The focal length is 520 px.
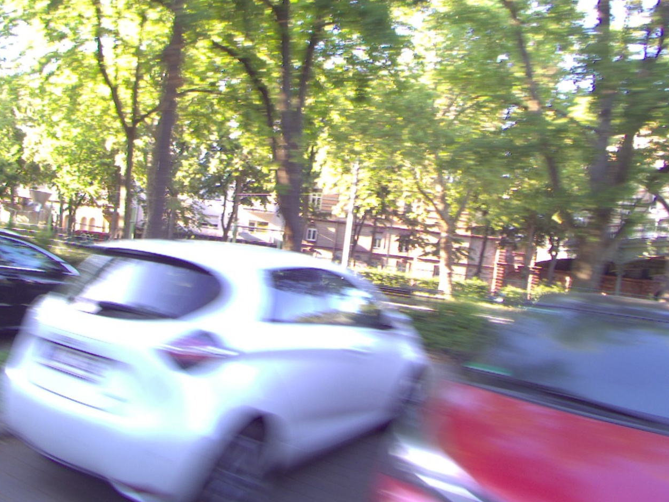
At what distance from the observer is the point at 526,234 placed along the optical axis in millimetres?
48241

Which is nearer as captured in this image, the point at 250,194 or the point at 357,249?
the point at 250,194

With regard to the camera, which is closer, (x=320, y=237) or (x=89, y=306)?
(x=89, y=306)

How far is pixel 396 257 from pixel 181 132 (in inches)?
2012

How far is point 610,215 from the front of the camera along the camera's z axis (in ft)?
42.2

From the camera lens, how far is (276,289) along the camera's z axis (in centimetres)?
334

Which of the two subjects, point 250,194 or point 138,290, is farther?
point 250,194

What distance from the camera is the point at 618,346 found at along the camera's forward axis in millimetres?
2786

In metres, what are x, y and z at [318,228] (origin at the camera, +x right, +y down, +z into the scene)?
(-1.92, -2.35, 58.28)

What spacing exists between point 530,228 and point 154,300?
42.6 meters

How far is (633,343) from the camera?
279 cm

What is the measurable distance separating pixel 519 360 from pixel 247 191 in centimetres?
4906

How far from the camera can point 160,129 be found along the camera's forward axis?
617 cm

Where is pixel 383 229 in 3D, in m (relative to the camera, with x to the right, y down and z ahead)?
(5.16, -2.13, 57.25)

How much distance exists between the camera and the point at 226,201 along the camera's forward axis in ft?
198

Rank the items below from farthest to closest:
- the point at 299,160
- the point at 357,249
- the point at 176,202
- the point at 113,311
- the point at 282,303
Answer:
the point at 357,249 > the point at 299,160 > the point at 176,202 > the point at 282,303 > the point at 113,311

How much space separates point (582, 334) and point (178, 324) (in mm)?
2271

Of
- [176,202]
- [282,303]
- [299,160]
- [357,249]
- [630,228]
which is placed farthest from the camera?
[357,249]

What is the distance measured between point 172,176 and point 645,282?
57.2m

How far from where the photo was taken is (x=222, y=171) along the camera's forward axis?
144 feet

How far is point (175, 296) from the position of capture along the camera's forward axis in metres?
2.82

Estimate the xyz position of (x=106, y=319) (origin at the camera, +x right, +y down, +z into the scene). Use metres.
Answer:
(-1.24, 0.36, 2.75)

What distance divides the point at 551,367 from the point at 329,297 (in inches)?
61.8
